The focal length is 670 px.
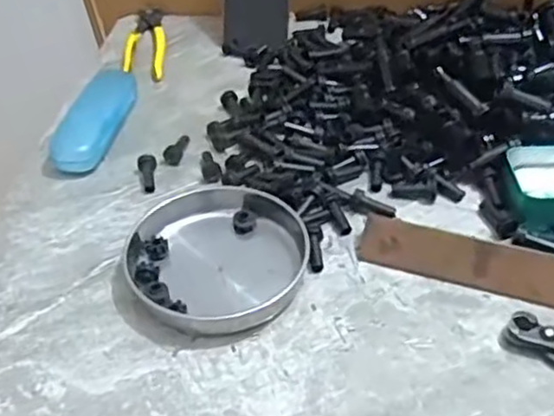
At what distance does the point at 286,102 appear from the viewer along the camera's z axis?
686 mm

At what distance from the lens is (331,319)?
490 mm

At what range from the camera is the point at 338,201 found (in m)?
0.573

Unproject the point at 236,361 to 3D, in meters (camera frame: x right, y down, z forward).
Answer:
(-0.028, 0.107, 0.462)

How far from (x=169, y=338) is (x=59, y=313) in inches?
3.60

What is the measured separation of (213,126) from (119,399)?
12.31 inches

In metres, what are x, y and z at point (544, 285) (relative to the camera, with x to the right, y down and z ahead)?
(0.193, 0.056, 0.494)

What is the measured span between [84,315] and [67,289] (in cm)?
3.4

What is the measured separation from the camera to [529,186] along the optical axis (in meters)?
0.628

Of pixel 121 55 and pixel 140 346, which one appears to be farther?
pixel 121 55

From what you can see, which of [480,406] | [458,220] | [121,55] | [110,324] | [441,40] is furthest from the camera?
[121,55]

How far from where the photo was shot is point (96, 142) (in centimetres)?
63.0

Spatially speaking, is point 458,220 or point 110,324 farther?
point 458,220

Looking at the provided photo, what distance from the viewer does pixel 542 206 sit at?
0.544 meters

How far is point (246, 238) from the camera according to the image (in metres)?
0.566

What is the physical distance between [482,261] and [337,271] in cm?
10.7

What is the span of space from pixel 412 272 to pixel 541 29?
1.144 ft

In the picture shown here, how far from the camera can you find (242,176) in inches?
23.54

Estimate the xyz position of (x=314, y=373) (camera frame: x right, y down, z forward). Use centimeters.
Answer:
(2.6, 11.3, 45.4)

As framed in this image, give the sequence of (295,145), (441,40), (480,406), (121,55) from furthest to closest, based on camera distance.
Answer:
(121,55)
(441,40)
(295,145)
(480,406)

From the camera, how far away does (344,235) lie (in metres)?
0.553

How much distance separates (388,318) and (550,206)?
16.7 cm

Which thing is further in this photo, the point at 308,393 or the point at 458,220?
the point at 458,220
